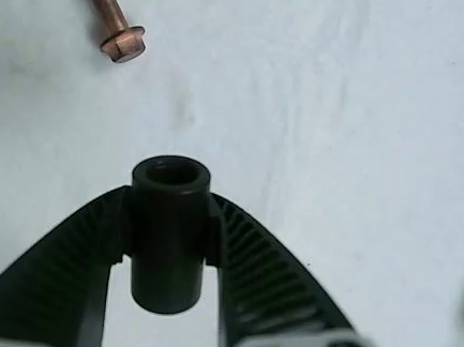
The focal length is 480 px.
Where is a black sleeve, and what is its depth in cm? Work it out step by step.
Location: (169, 249)
Edge pixels: (171, 155), (171, 314)
Size in the image = 314 − 155 = 159 px
Real size ≈ 4.3 cm
Depth = focal length × real size / size in the image = 480 × 4.3 / 159 = 13.0 cm
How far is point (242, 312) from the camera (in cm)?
8.9
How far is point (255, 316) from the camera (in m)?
0.087
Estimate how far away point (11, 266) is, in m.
0.100
